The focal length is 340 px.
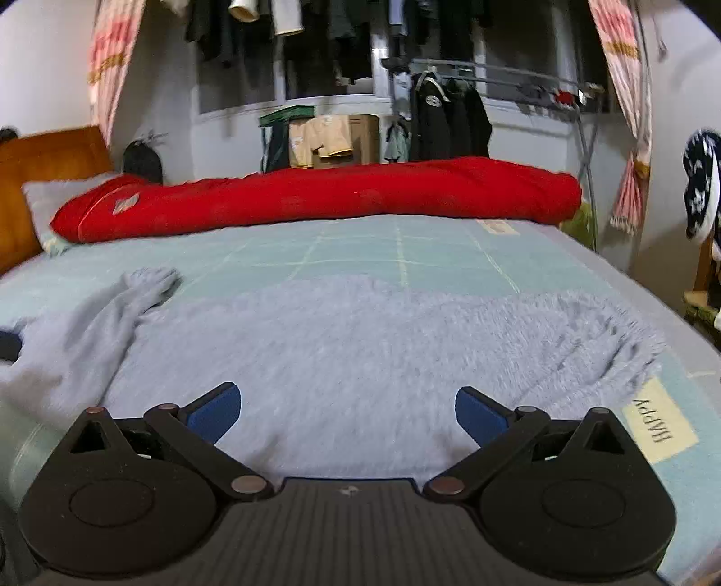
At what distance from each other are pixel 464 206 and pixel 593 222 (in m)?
1.539

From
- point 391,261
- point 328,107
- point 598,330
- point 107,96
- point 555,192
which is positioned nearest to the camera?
point 598,330

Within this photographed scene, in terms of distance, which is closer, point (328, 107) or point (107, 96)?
point (107, 96)

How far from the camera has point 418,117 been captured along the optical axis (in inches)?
57.45

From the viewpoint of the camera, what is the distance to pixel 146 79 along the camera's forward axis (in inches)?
61.31

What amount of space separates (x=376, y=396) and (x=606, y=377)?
0.194m

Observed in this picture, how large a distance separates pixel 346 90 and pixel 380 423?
259.2cm

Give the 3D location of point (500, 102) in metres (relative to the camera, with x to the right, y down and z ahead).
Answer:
(1.092, -1.561, 1.989)

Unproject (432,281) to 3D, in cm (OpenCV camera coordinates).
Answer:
(10.4, -3.9, 44.1)

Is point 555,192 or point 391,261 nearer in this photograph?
point 391,261

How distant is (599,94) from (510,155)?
0.889 m

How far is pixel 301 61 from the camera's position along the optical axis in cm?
203.7

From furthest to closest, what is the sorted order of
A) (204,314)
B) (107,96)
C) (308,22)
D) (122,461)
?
(308,22), (107,96), (204,314), (122,461)

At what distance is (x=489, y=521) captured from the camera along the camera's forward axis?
4.6 cm

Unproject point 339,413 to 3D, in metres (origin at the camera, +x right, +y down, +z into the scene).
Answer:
(-0.010, 0.072, 0.228)

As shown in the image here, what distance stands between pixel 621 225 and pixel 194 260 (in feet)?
6.810

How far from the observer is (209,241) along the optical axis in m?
0.721

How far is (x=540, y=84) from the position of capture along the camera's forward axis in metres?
1.750

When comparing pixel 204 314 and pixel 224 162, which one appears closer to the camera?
pixel 204 314

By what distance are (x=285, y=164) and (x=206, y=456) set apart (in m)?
2.033

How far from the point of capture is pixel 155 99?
1.725 meters

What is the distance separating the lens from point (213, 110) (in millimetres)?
2208

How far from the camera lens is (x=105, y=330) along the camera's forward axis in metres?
0.321
